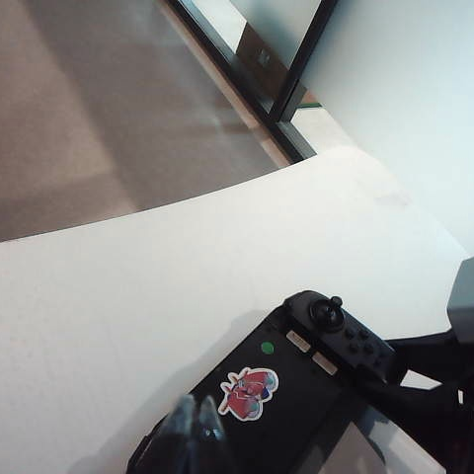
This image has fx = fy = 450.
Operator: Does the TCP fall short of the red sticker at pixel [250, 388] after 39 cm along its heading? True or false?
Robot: false
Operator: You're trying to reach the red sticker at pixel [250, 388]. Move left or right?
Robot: right
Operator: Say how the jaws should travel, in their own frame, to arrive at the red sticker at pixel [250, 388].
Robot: right by 1.5 cm, down by 16.8 cm, forward by 16.2 cm
